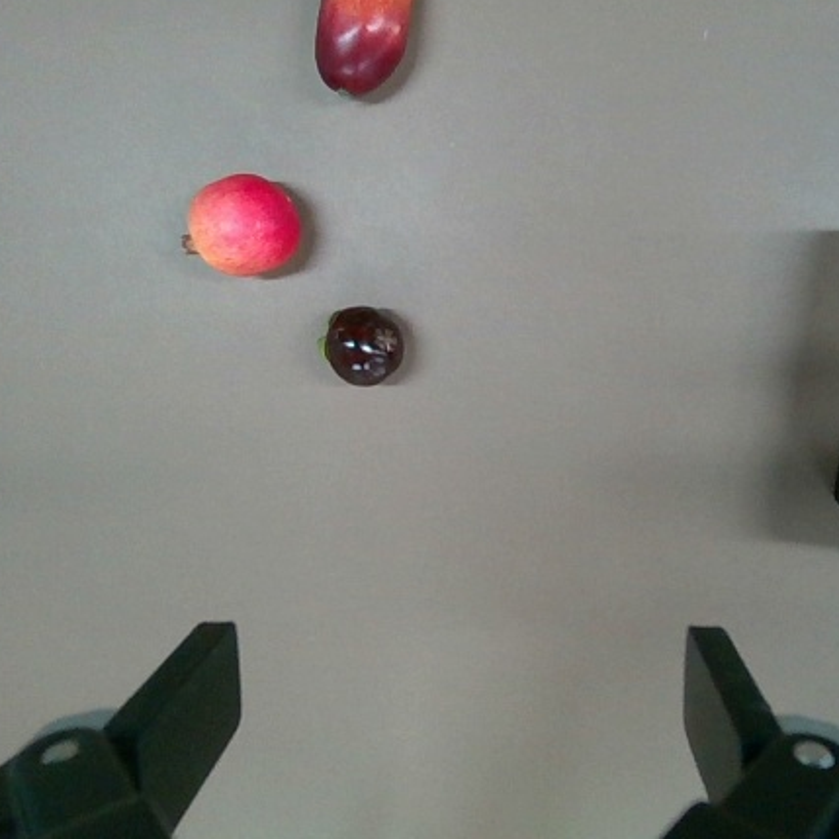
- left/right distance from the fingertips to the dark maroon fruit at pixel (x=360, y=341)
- 10.0 cm left
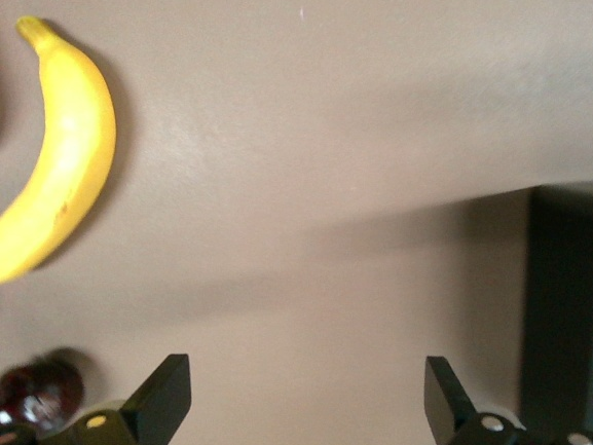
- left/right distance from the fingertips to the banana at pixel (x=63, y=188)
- 16.7 cm left
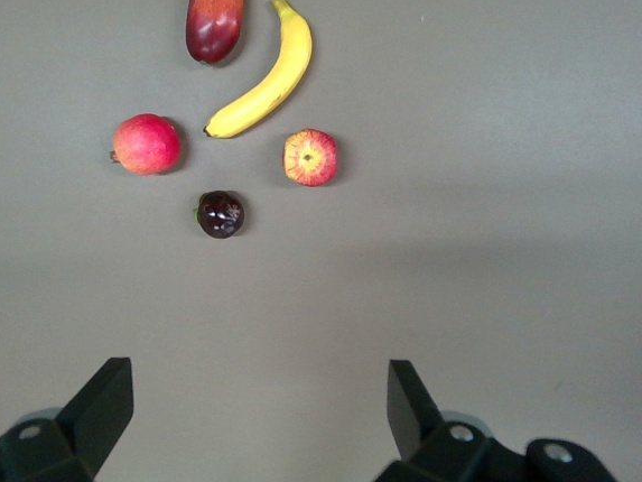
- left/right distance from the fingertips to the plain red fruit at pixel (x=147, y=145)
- 15.6 cm left
